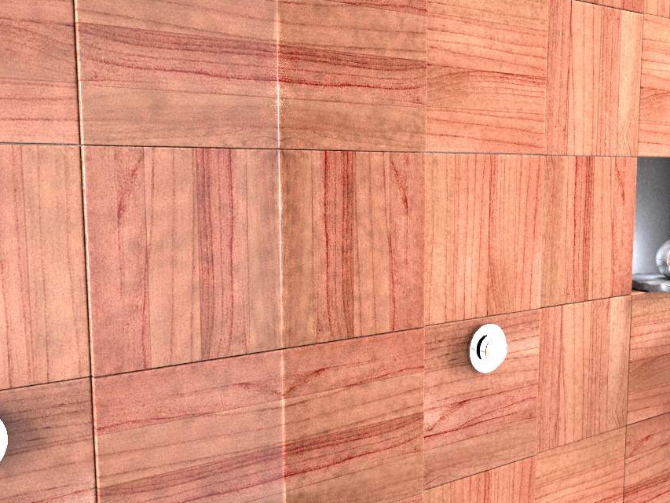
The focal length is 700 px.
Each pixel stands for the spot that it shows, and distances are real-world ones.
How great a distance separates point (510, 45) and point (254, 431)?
0.71 m

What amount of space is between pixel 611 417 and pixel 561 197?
20cm

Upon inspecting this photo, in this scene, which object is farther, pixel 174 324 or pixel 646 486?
pixel 174 324

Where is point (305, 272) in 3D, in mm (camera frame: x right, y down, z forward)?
(-45, 31, 1043)

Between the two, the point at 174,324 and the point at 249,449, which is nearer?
the point at 174,324

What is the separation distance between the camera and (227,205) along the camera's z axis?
105 cm

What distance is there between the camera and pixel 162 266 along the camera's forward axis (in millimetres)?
1003

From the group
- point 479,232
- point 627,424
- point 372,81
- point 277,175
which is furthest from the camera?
point 277,175

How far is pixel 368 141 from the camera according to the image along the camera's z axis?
88 cm

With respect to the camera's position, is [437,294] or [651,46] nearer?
[651,46]

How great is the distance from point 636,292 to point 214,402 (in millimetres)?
683

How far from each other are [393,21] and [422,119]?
0.43ft

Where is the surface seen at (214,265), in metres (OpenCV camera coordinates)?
(-0.18, 0.02, 1.05)

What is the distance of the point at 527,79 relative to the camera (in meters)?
0.66

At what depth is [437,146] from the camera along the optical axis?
2.54ft

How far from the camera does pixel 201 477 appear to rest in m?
1.06

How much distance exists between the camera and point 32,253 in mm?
915

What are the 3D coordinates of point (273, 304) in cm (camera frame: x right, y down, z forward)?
(-10, 8, 110)

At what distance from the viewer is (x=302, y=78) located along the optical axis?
1016mm

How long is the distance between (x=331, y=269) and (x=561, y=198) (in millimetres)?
413

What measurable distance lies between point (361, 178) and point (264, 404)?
0.42 m

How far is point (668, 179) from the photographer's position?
21.4 inches

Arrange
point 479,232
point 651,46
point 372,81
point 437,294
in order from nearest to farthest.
1. point 651,46
2. point 479,232
3. point 437,294
4. point 372,81
